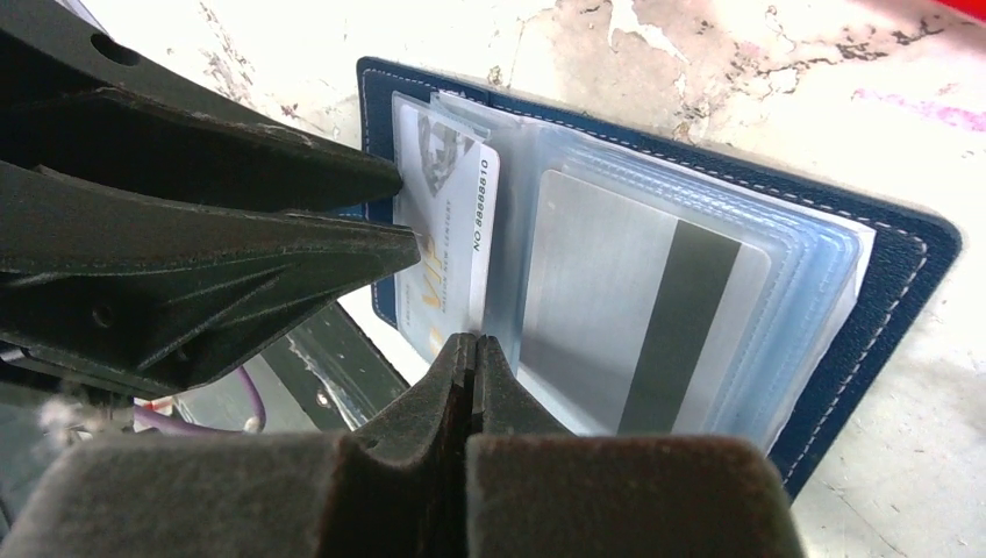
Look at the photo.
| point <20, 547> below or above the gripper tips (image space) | below |
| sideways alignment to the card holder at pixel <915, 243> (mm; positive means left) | -76 |
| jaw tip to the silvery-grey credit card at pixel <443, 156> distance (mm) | 56 |
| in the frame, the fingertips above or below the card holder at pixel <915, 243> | below |
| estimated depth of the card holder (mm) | 84 |
